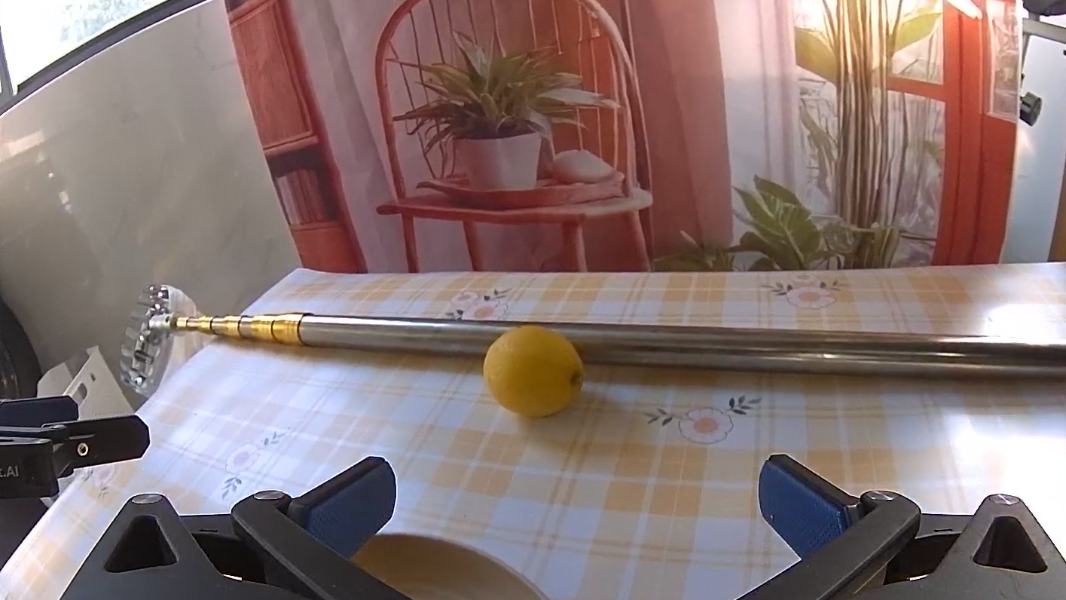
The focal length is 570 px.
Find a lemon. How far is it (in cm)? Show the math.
Pixel: (533, 371)
Edges: (484, 356), (580, 388)
Size in pixels = √((580 - 484)² + (388 - 356)²) = 101 px
True size ≈ 6.1 cm
Depth = focal length × true size / size in pixels = 570 × 6.1 / 101 = 34.4 cm
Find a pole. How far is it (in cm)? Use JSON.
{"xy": [753, 339], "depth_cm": 33.9}
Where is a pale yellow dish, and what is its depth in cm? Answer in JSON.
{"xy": [452, 577], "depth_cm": 23.7}
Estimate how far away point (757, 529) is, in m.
0.252
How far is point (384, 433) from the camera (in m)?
0.358
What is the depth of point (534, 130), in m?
0.751
